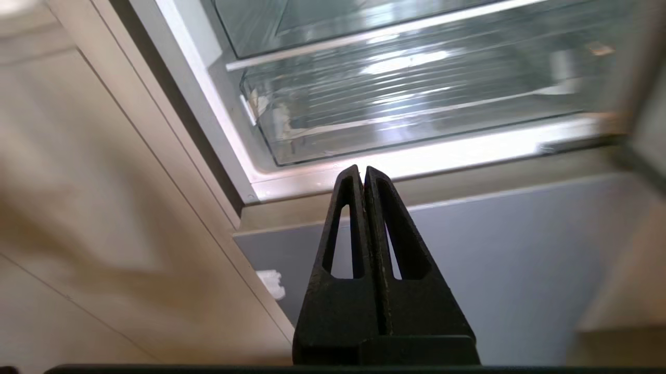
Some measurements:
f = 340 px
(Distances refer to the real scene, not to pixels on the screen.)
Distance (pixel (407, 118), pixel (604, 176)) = 27 cm
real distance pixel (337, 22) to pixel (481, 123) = 25 cm
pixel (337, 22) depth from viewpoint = 39 cm
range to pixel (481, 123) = 48 cm
